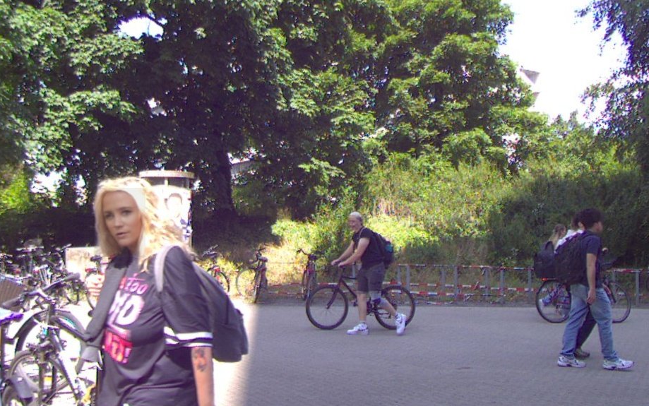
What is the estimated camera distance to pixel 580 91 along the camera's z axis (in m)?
20.1

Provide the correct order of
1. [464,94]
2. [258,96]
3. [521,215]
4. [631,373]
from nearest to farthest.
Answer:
[631,373], [258,96], [521,215], [464,94]

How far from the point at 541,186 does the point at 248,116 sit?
877 cm

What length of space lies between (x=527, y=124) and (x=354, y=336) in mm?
20976

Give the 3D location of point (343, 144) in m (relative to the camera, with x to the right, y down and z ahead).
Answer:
(0.53, -1.69, 21.46)

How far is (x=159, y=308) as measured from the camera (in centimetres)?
262

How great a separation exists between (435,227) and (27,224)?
11.6 m

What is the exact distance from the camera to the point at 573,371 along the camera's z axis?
7.85 metres

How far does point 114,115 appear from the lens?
48.2 feet

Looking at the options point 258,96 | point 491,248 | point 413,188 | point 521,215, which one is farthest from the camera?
point 413,188

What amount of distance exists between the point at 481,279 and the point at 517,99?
620 inches

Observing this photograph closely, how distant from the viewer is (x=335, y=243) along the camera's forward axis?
688 inches

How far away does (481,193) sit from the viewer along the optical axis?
68.1ft

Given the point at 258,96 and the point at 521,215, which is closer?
the point at 258,96

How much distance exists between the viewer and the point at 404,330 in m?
10.6

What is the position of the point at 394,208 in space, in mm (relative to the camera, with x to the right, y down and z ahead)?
(2172, 192, 22471)

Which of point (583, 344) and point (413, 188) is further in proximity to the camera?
point (413, 188)

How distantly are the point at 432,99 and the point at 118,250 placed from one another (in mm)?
26433

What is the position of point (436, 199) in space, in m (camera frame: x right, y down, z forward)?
(3.06, -0.08, 19.88)

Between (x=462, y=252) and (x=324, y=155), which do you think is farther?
(x=324, y=155)

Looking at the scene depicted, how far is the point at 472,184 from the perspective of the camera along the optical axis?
21973 mm

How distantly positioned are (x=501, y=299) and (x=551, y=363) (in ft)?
23.6

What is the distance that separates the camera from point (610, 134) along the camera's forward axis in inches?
795
